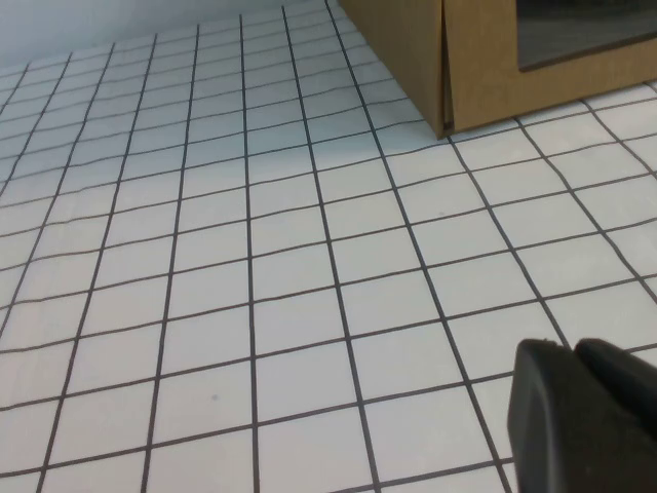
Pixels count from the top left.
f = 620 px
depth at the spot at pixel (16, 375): 31.4 cm
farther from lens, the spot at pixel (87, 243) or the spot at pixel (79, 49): the spot at pixel (79, 49)
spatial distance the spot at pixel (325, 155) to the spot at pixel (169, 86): 20.9 cm
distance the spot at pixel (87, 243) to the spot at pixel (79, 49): 37.1 cm
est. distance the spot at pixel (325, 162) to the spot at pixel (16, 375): 22.5 cm
